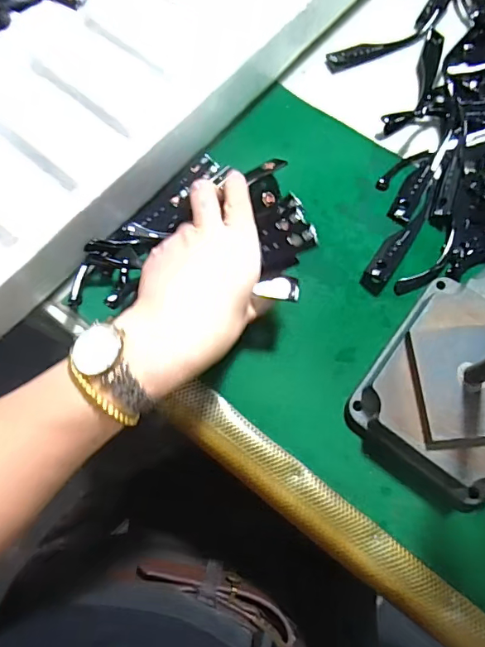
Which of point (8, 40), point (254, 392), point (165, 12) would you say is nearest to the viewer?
point (254, 392)

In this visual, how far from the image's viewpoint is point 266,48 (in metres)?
0.41

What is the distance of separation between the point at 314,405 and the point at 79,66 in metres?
0.38

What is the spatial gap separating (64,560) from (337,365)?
0.31 metres

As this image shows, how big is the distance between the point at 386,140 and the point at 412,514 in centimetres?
33.0

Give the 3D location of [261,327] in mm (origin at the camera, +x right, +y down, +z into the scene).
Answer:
(16, 3, 392)

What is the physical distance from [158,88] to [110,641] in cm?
48.3

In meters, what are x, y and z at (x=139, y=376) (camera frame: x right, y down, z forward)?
(-0.056, 0.029, 0.266)

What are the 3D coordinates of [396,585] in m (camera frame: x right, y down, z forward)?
(0.107, 0.181, 0.337)

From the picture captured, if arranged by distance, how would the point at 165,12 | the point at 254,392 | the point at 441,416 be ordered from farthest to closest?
the point at 165,12 > the point at 254,392 > the point at 441,416

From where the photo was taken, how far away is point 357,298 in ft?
1.32

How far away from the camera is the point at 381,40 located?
1.628ft

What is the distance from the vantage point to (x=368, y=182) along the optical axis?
44.3 cm

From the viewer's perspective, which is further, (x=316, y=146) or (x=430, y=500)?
(x=316, y=146)

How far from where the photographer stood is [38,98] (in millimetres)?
460

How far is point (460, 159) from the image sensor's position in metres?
0.44

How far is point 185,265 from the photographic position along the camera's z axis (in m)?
0.30

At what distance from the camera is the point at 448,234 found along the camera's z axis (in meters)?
0.42

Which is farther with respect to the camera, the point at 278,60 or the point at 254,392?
the point at 278,60

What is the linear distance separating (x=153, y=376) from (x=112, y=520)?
277mm

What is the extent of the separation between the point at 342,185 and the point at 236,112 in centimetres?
11.6

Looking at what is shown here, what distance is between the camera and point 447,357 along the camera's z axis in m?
0.35

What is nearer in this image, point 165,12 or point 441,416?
point 441,416
